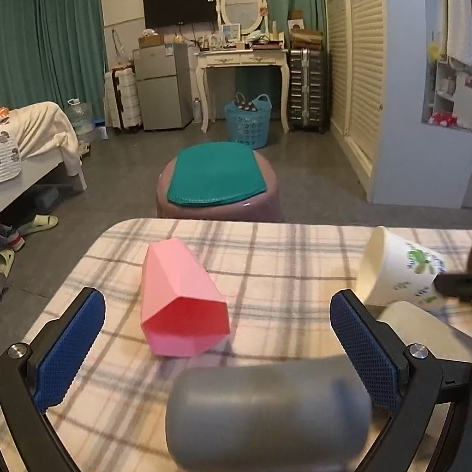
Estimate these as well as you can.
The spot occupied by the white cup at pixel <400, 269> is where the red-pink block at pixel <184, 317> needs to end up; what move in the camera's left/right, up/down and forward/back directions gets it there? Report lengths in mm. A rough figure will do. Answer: right 164, then up 27, then forward 1
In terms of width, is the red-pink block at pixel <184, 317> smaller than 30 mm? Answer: No
